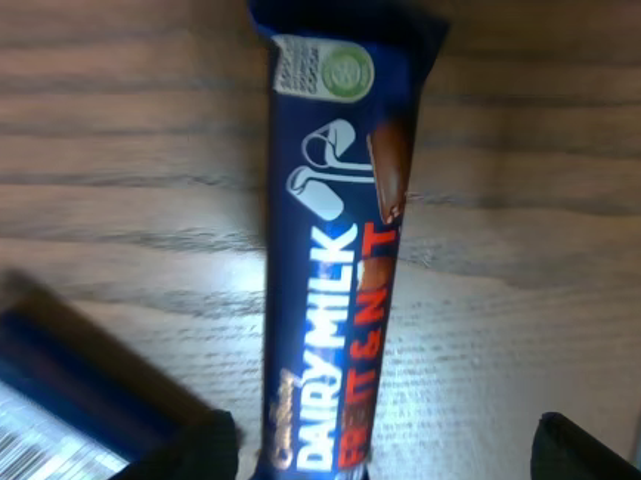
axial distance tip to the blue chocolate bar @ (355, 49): 0.03 m
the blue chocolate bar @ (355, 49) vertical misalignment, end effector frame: up 0.07 m
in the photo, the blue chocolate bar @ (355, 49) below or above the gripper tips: above
